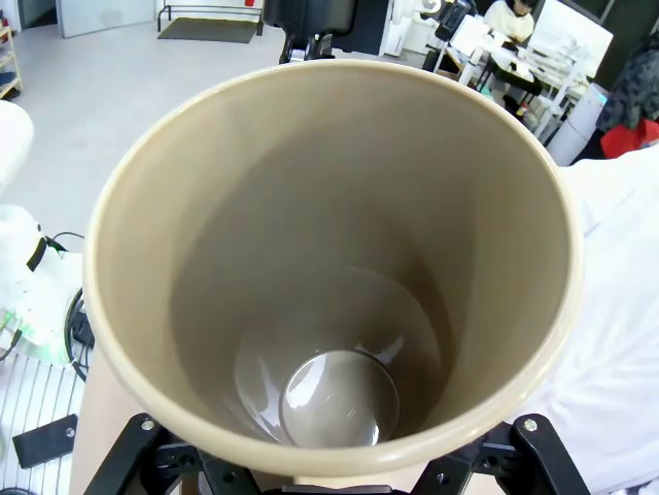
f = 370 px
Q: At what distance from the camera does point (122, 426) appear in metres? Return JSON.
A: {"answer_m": 0.39}
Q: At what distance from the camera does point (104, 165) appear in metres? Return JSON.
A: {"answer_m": 1.72}
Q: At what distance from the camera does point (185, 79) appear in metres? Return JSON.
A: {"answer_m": 2.31}
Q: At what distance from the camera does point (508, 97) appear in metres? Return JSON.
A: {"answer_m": 2.33}
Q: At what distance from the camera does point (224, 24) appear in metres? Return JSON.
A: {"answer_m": 3.03}
